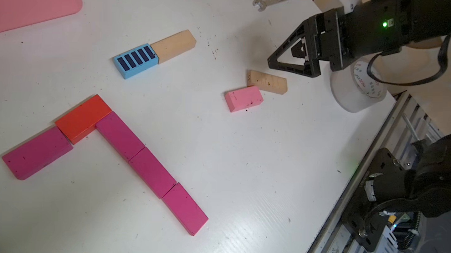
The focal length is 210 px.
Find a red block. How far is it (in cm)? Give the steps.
Pixel: (84, 118)
Edges: (75, 107), (93, 130)
Apparent size = sqrt((93 - 75)^2 + (130 - 107)^2) = 29 px
True size ≈ 3.4 cm
Distance from the camera = focal length * true size / apparent size = 210 * 3.4 / 29 = 24.6 cm
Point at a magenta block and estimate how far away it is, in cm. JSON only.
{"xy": [38, 152], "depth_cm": 23.2}
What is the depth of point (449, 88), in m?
0.461
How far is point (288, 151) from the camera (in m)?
0.352
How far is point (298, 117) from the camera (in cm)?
38.1
